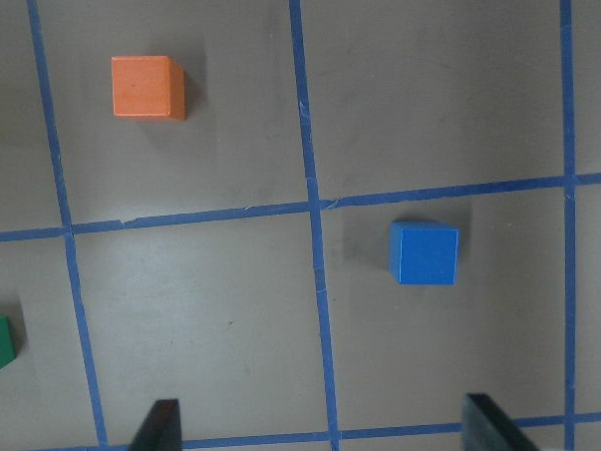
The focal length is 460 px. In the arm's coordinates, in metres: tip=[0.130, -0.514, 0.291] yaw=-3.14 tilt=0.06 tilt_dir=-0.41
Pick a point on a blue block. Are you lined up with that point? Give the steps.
Blue block: at (425, 246)
Where the gripper would land: (313, 271)
Offset right in the image ~ 0.095 m
Offset up in the image ~ 0.029 m
Image right, in the arm's axes = (cos(yaw), sin(yaw)) = (cos(-3.14), sin(-3.14)) = (-1.000, -0.002)
Image up, in the arm's axes = (-sin(yaw), cos(yaw)) = (0.002, -1.000)
Move = offset right * image right + offset up * image up = 0.095 * (-1.000, -0.002) + 0.029 * (0.002, -1.000) = (-0.095, -0.029) m
New position = tip + move = (0.130, -0.514) + (-0.095, -0.029) = (0.035, -0.543) m
Length of the move = sqrt((-0.095)**2 + (-0.029)**2) = 0.099 m
Lined up (within 0.02 m)? 0.099 >= 0.02, so no
